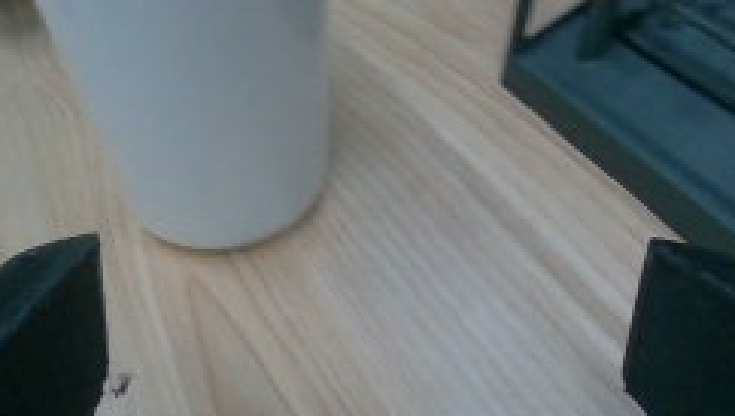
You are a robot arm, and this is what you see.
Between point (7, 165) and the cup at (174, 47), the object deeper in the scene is point (7, 165).
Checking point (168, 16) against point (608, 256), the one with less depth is point (168, 16).
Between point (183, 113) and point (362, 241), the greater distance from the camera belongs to point (362, 241).
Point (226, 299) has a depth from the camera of 7.1 inches.
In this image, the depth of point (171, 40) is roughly 5.3 inches.
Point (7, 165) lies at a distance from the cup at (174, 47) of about 4.6 inches.
